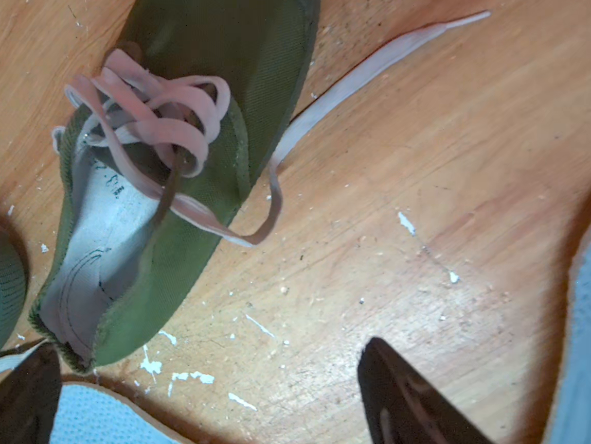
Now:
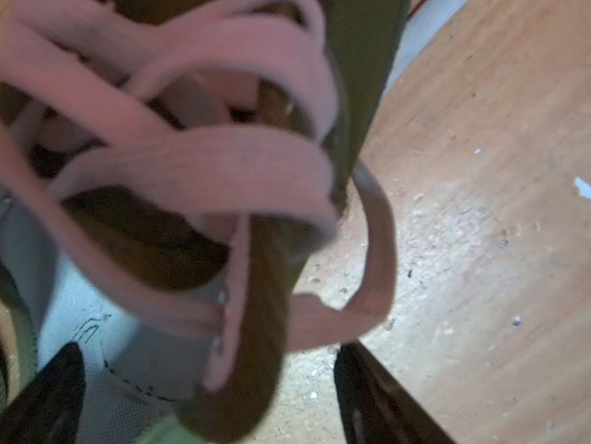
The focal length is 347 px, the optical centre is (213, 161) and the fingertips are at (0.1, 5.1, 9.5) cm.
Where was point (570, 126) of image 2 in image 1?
[397, 180]
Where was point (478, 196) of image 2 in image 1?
[345, 213]
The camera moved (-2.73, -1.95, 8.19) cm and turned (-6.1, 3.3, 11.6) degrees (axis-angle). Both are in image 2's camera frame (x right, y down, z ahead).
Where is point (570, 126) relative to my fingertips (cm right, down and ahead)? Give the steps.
Same point in image 1: (397, 180)
Lens distortion: small
With the camera's turn undone = (397, 180) rotated by (6.1, -3.3, -11.6) degrees = (370, 109)
Parallax in x = 370 - 570 = -200 px
Pixels from centre = 370 - 213 = 157 px
Depth = (focal length * move right - pixels from centre * move ahead) / parallax = (347 * (-2.73) - 157 * 8.19) / (-200) = (-947.31 - 1285.83) / (-200) = -2233.14 / (-200) = 11.2 cm
Right of the camera ≈ 11.6 cm
Down from the camera ≈ -1.0 cm
Offset = (right, down, depth) - fingertips = (11.6, -1.0, 11.2) - (0.1, 5.1, 9.5) = (11.5, -6.1, 1.7) cm
If I closed now, would that point be between the fingertips? no
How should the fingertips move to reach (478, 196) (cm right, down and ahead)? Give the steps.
Same point in image 1: (345, 213)
Lens distortion: small
With the camera's turn undone = (345, 213) rotated by (6.1, -3.3, -11.6) degrees = (326, 150)
Parallax in x = 326 - 478 = -152 px
Pixels from centre = 326 - 213 = 113 px
Depth = (focal length * move right - pixels from centre * move ahead) / parallax = (347 * (-2.73) - 113 * 8.19) / (-152) = (-947.31 - 925.47) / (-152) = -1872.78 / (-152) = 12.3 cm
Right of the camera = (x - centre x) * depth / focal length = (478 - 213) * 12.3 / 347 = 9.4 cm
Down from the camera = (y - centre y) * depth / focal length = (196 - 161) * 12.3 / 347 = 1.2 cm
Offset = (right, down, depth) - fingertips = (9.4, 1.2, 12.3) - (0.1, 5.1, 9.5) = (9.3, -3.9, 2.8) cm
If I closed now, would that point be between the fingertips? no
